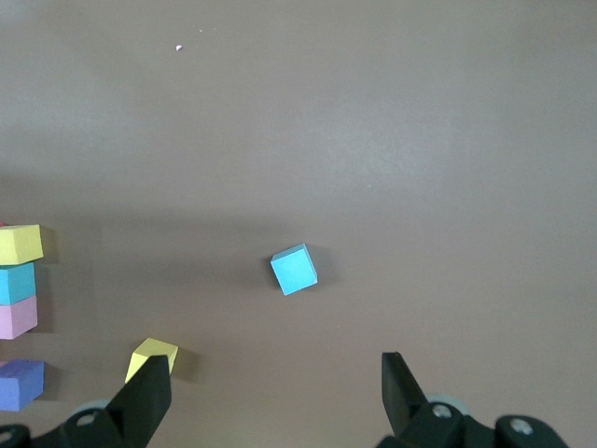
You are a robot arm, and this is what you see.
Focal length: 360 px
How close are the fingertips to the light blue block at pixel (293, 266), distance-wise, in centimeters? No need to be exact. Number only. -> 42
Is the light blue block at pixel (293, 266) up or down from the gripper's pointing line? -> down
